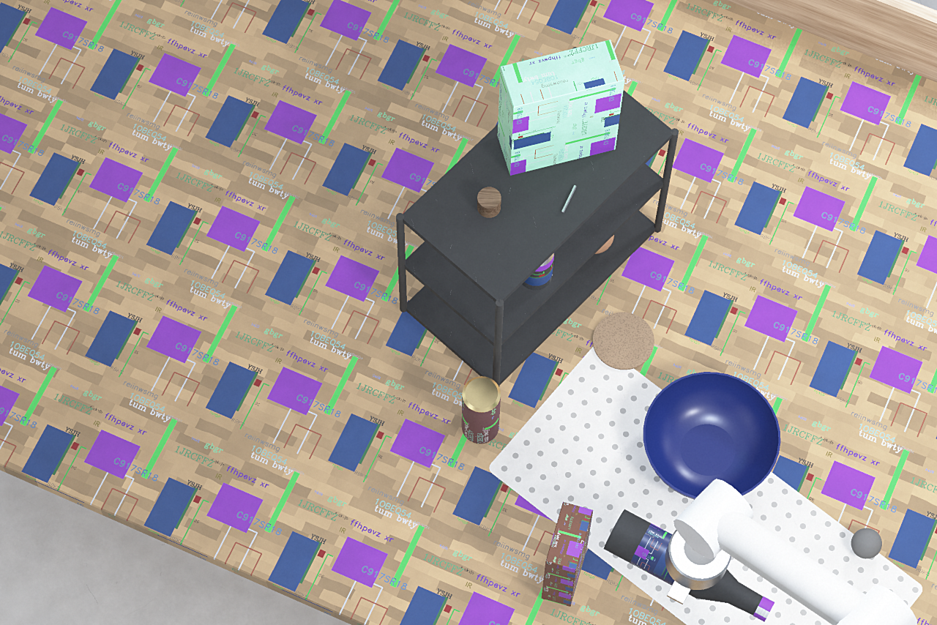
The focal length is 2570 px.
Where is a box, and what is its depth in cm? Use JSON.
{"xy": [566, 554], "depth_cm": 340.3}
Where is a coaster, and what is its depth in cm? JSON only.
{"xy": [623, 341], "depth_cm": 370.3}
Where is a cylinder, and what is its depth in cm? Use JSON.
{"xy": [489, 202], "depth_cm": 341.4}
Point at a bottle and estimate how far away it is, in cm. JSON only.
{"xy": [651, 558], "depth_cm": 337.5}
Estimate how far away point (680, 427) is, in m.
3.65
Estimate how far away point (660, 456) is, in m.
3.62
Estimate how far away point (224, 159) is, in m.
3.82
